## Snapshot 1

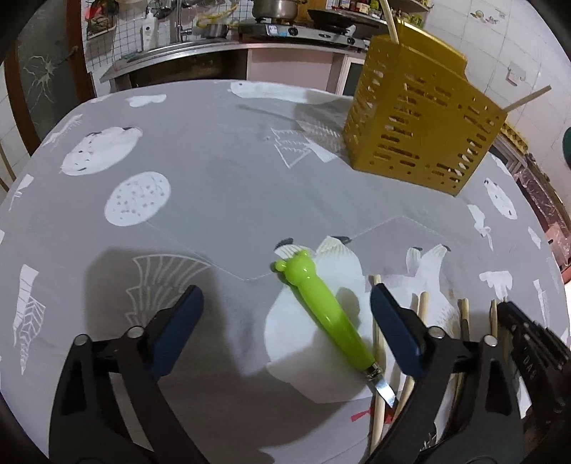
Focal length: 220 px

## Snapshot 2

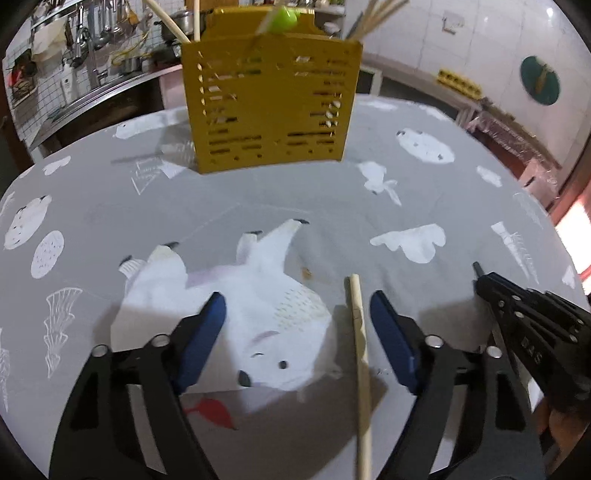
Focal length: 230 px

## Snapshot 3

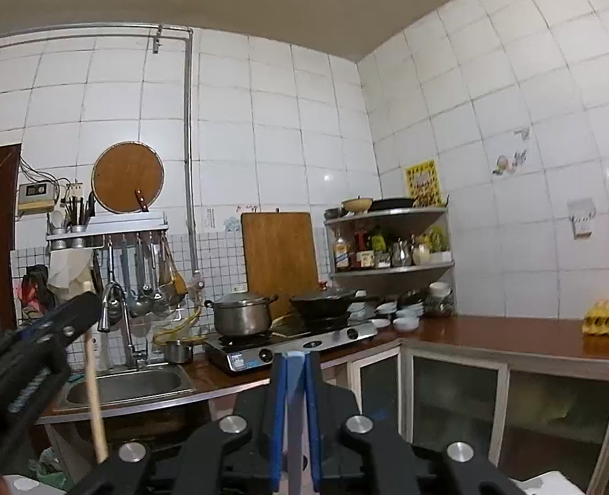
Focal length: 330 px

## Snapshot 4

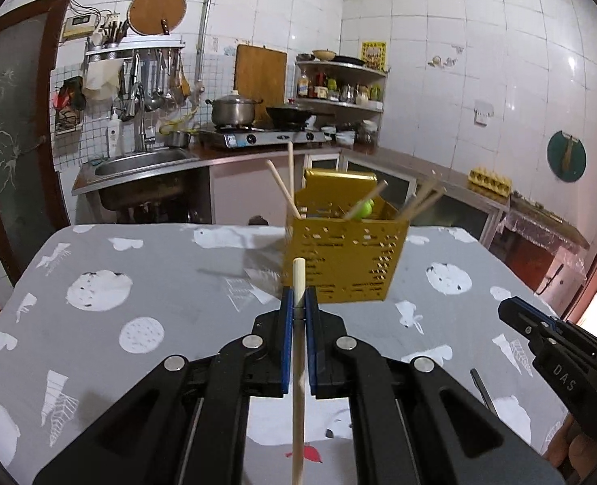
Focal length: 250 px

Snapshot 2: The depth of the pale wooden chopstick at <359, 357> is 11.8 centimeters.
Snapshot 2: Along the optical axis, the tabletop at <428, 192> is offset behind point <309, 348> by 9.6 centimeters.
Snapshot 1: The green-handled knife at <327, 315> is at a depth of 11.2 centimeters.
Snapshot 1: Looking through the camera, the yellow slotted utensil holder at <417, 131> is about 15.9 centimeters away.
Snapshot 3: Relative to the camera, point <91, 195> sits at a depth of 129.8 centimeters.
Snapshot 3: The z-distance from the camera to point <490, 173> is 156.2 centimeters.
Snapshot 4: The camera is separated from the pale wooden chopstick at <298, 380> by 10.6 centimeters.
